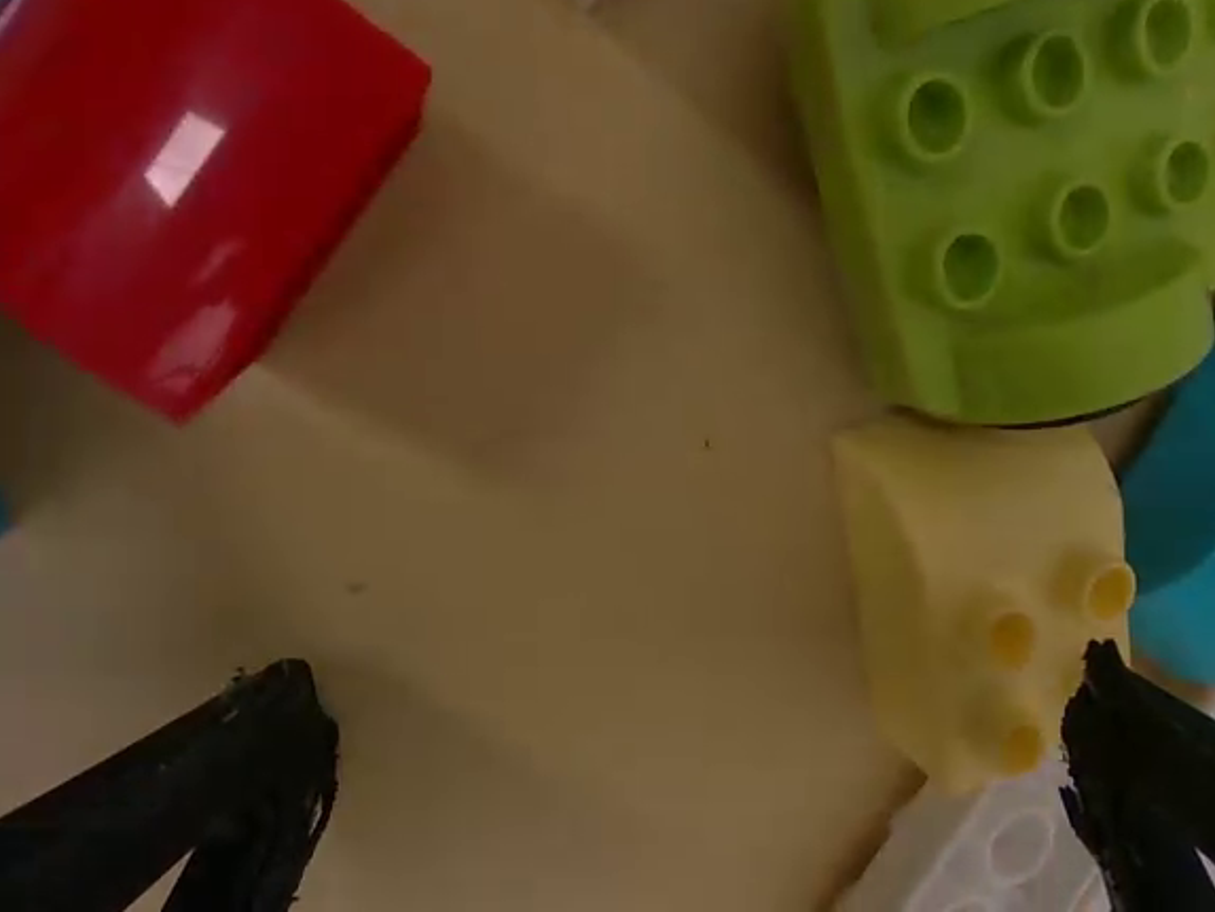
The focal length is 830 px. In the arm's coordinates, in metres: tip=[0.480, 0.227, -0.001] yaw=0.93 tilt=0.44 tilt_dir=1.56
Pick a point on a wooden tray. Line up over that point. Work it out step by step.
Wooden tray: pixel (566, 491)
Spot straight below the gripper: (644, 643)
Error right in the picture ≈ -0.009 m
Error up in the picture ≈ 0.022 m
Picture right, in the arm's axes = (cos(yaw), sin(yaw)) = (cos(0.93), sin(0.93)) = (0.598, 0.802)
Picture up, in the arm's axes = (-sin(yaw), cos(yaw)) = (-0.802, 0.598)
Move = error right · picture right + error up · picture up = -0.009 · (0.598, 0.802) + 0.022 · (-0.802, 0.598) = (-0.023, 0.006) m
Target = tip + move = (0.480, 0.227) + (-0.023, 0.006) = (0.457, 0.233) m
Length of the move = √((-0.023)² + 0.006²) = 0.024 m
Lined up already (within 0.02 m)? 0.024 ≥ 0.02, so no
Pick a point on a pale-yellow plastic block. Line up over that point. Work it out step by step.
Pale-yellow plastic block: pixel (921, 563)
Spot straight below the gripper: (644, 643)
Error right in the picture ≈ 0.031 m
Error up in the picture ≈ 0.014 m
Picture right, in the arm's axes = (cos(yaw), sin(yaw)) = (cos(0.93), sin(0.93)) = (0.598, 0.802)
Picture up, in the arm's axes = (-sin(yaw), cos(yaw)) = (-0.802, 0.598)
Move = error right · picture right + error up · picture up = 0.031 · (0.598, 0.802) + 0.014 · (-0.802, 0.598) = (0.007, 0.033) m
Target = tip + move = (0.480, 0.227) + (0.007, 0.033) = (0.487, 0.260) m
Length of the move = √(0.007² + 0.033²) = 0.034 m
Lined up already (within 0.02 m)? 0.034 ≥ 0.02, so no
